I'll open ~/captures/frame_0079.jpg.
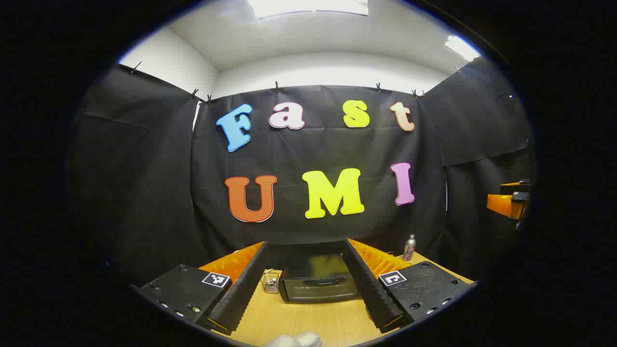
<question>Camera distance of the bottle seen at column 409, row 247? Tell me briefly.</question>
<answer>The camera is 566 mm from the bottle seen at column 409, row 247.</answer>
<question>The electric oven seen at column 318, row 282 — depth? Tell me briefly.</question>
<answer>Close to 366 mm.</answer>
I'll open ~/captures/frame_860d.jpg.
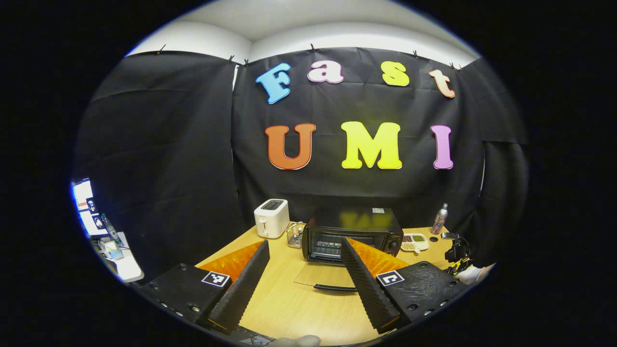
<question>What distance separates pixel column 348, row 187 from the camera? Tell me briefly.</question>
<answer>Maybe 790 mm.</answer>
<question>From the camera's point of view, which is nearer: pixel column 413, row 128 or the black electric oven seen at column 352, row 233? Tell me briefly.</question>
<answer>I'd say the black electric oven seen at column 352, row 233.</answer>
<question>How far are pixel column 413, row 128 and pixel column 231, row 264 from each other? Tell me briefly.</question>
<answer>Straight line: 954 mm.</answer>
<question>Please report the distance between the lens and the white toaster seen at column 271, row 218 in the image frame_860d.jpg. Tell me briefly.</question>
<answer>About 624 mm.</answer>
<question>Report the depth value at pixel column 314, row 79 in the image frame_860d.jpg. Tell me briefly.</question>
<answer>759 mm.</answer>
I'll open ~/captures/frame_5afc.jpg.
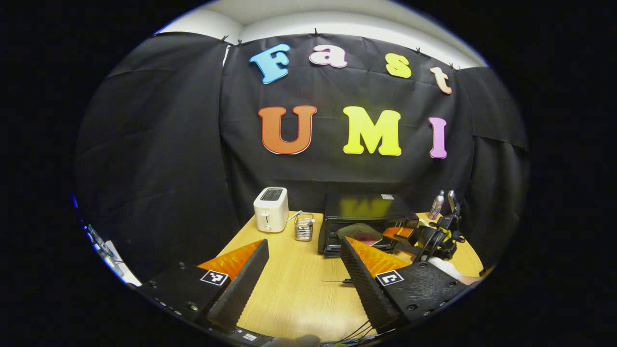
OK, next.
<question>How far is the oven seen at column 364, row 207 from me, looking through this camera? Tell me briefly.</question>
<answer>Looks like 477 mm.</answer>
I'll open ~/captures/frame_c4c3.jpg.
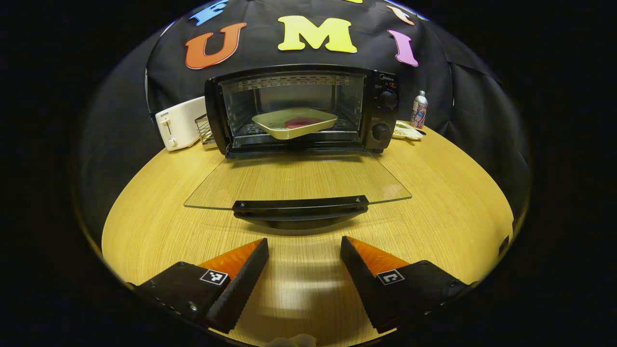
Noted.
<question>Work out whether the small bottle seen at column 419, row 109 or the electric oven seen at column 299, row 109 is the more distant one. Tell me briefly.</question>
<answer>The small bottle lies farther out.</answer>
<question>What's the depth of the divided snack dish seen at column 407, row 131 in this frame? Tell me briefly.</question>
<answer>Somewhere near 373 mm.</answer>
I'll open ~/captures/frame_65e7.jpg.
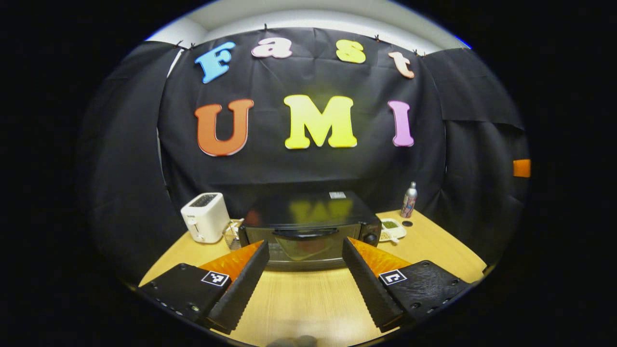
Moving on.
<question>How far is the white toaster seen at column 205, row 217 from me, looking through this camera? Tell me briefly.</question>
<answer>409 mm from the camera.</answer>
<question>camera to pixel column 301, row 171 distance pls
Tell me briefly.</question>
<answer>I'd estimate 664 mm.</answer>
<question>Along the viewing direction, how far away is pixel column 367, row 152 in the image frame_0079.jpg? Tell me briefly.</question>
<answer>Roughly 873 mm from the viewpoint.</answer>
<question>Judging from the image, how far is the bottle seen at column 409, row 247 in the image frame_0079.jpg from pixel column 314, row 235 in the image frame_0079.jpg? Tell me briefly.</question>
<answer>The distance is about 514 mm.</answer>
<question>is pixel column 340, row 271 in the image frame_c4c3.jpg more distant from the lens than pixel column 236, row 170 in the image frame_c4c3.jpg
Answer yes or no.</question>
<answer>No</answer>
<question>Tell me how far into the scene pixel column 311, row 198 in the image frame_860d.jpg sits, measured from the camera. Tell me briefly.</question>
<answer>Around 844 mm.</answer>
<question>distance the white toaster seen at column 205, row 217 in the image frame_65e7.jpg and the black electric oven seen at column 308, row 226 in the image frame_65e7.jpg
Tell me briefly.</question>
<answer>Around 357 mm.</answer>
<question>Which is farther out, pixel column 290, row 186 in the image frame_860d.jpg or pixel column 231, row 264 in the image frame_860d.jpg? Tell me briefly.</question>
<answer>Pixel column 290, row 186 in the image frame_860d.jpg sits farther back.</answer>
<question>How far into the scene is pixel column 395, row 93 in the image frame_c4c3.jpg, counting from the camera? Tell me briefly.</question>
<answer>It's 187 mm away.</answer>
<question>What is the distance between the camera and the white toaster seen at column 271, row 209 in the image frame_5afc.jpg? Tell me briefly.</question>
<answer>Its depth is about 560 mm.</answer>
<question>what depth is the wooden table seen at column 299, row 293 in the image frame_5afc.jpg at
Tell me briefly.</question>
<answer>314 mm.</answer>
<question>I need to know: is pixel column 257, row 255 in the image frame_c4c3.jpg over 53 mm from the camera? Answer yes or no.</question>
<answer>Yes</answer>
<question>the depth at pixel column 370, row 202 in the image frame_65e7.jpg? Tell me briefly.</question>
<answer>738 mm or so.</answer>
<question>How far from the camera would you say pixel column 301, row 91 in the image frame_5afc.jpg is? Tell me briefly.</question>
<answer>I'd say 704 mm.</answer>
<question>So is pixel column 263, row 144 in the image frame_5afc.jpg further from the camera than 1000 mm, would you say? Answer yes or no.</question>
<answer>No</answer>
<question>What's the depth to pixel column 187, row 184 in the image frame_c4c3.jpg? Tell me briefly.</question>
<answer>Approximately 225 mm.</answer>
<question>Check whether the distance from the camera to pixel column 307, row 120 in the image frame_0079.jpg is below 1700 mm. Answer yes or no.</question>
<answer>Yes</answer>
